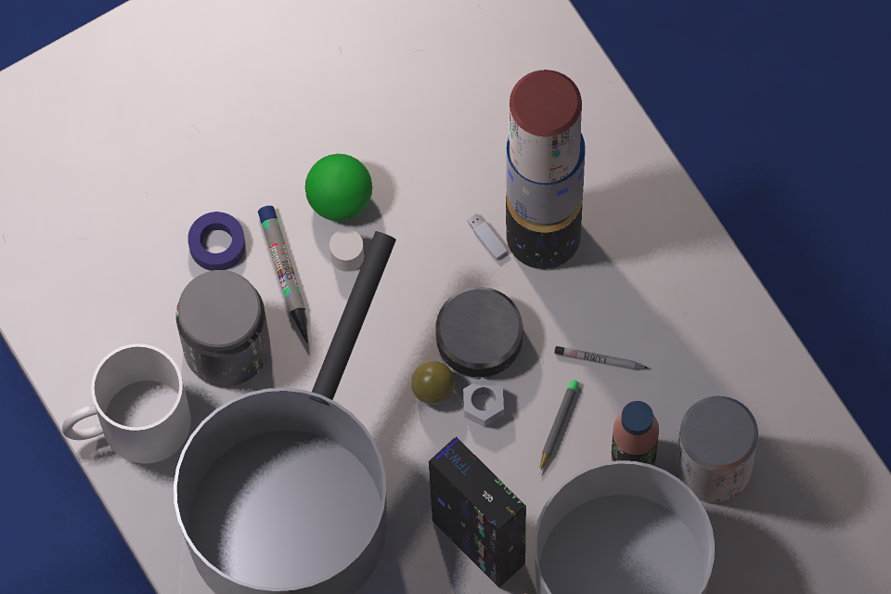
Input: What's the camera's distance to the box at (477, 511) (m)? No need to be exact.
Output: 3.6
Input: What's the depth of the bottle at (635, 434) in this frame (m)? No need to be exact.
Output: 3.7
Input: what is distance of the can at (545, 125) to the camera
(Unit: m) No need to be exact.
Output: 3.5
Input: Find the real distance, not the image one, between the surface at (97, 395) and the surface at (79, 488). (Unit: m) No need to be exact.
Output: 1.0
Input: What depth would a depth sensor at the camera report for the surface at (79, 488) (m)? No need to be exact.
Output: 4.7
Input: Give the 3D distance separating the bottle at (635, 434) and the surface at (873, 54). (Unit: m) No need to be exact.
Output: 1.3
